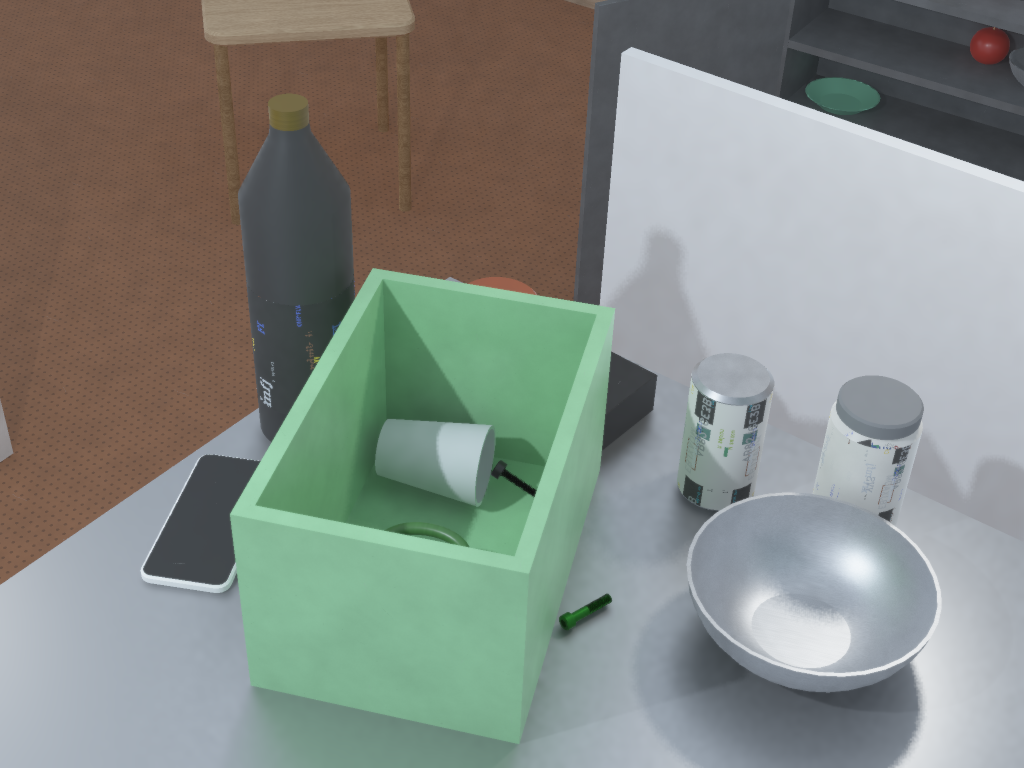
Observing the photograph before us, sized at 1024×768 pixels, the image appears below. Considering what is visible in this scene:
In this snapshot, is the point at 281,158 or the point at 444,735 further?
the point at 281,158

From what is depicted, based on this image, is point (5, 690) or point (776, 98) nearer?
point (5, 690)

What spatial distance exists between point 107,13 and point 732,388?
11.123ft

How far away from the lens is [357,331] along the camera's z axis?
1108 mm

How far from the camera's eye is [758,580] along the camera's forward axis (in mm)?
1128

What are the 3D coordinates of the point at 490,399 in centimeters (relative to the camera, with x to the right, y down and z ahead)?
(-1.8, 1.3, 120.3)

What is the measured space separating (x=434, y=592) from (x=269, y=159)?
1.218 ft

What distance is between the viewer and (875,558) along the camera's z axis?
111.8 cm

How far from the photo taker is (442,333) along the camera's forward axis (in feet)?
3.847

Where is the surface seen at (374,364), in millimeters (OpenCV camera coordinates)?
(-112, -16, 1174)

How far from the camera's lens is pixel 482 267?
312.1 cm

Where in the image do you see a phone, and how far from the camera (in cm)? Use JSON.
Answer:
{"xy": [201, 528], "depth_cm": 115.3}

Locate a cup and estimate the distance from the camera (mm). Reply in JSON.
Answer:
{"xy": [438, 457], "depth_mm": 1156}

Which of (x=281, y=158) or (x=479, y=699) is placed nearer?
(x=479, y=699)

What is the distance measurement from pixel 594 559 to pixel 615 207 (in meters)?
0.656

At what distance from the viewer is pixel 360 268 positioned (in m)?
3.102

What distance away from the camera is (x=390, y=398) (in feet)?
4.031

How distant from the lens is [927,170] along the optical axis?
142.9 cm

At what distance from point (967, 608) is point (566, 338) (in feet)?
1.241
